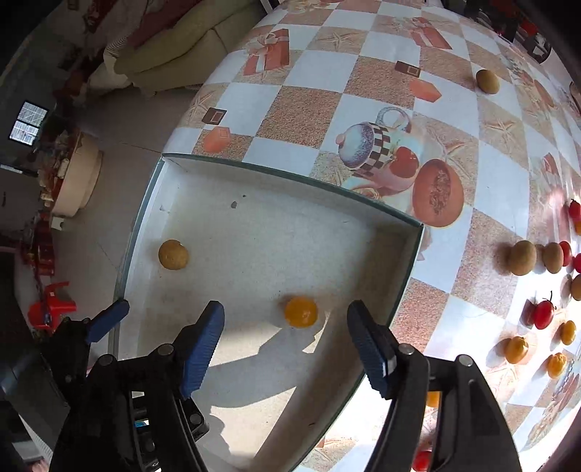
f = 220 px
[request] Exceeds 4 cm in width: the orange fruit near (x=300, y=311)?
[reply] No
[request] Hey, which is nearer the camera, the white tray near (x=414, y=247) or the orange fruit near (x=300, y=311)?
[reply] white tray
